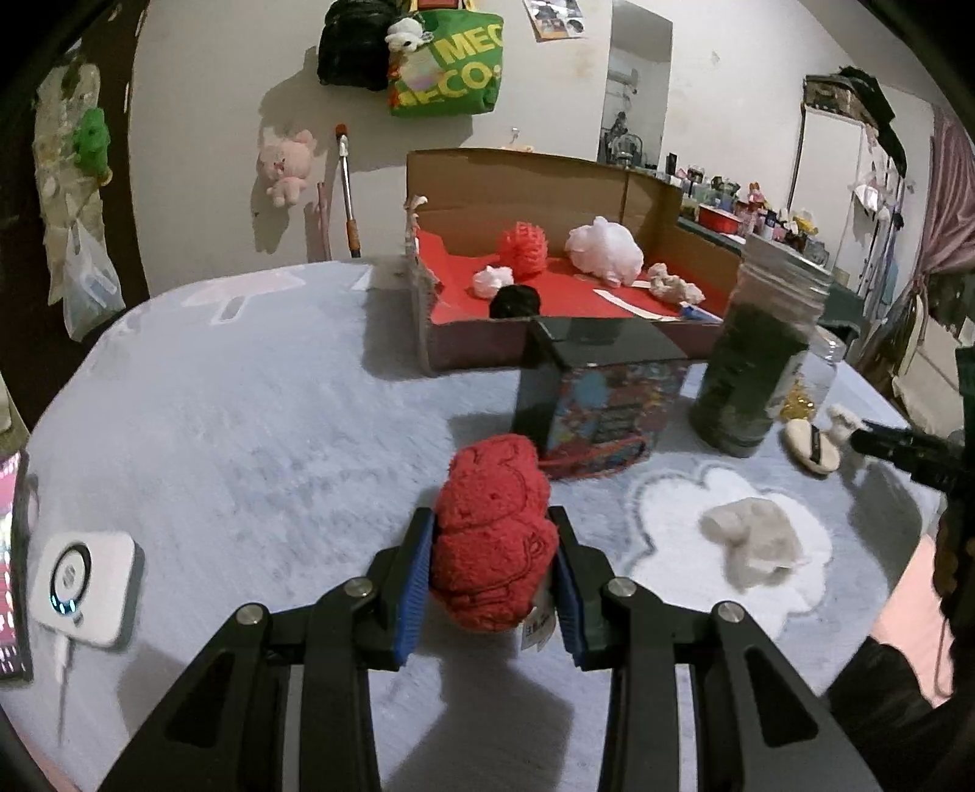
Prompt: the red cloth ball at pixel <495, 543> how wide
Use inches.
Response: 1.4 inches

Prompt: The red cloth ball at pixel <495, 543> from the cardboard box at pixel <475, 190>, distance? Use inches.
Response: 16.3 inches

Prompt: Which sits further from the lens, the red cloth ball at pixel <495, 543> or the red puff at pixel <523, 245>?
Response: The red puff

